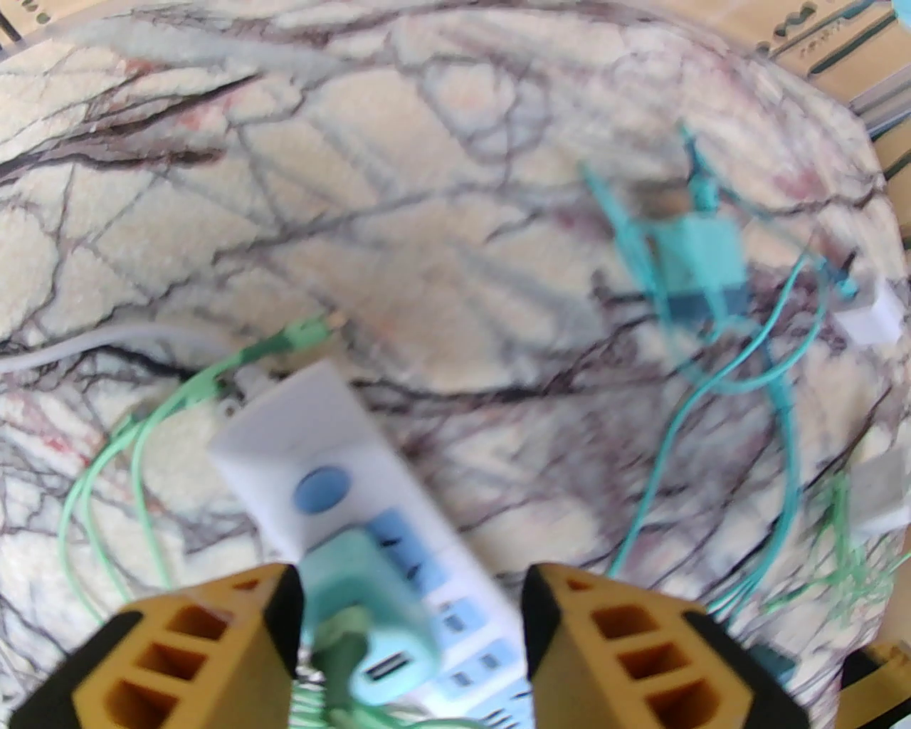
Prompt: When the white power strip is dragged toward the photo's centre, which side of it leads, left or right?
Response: right

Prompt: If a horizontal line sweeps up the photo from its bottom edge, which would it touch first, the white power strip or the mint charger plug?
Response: the mint charger plug

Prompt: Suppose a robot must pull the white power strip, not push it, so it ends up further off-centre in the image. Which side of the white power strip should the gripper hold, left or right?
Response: left

